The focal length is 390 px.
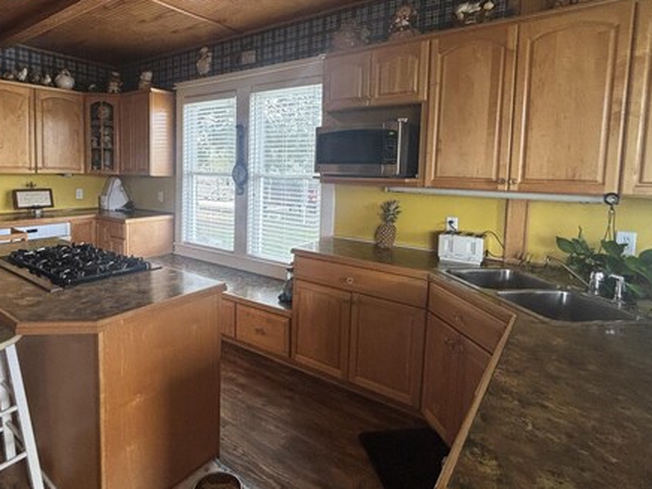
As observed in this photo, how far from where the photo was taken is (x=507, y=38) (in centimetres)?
213

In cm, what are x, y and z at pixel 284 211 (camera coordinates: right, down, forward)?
(-38, -30, 340)

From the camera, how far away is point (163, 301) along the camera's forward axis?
5.08 feet

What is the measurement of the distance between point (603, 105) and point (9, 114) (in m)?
4.70

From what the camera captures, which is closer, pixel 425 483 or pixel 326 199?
pixel 425 483

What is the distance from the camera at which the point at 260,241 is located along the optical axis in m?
3.58

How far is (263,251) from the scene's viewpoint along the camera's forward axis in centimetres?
357

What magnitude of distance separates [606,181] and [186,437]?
7.49 feet

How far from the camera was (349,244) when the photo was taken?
293 centimetres

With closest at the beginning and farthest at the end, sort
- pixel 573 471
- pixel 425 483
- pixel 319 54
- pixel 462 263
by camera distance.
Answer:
pixel 573 471 < pixel 425 483 < pixel 462 263 < pixel 319 54

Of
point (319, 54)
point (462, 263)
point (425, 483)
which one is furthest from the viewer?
point (319, 54)

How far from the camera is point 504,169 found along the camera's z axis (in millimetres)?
2254

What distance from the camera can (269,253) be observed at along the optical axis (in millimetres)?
3535

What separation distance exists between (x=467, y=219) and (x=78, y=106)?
13.5 ft

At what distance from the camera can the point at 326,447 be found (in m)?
2.21

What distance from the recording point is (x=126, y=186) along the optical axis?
456cm

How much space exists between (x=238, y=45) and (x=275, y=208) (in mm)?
1591

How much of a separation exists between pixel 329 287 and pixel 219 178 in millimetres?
1853

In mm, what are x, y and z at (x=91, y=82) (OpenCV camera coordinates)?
(-2884, -1986, 4268)

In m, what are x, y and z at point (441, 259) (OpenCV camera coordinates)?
(0.68, 0.07, 2.57)

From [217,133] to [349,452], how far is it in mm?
2882

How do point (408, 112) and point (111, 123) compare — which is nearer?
point (408, 112)

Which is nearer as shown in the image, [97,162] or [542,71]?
[542,71]
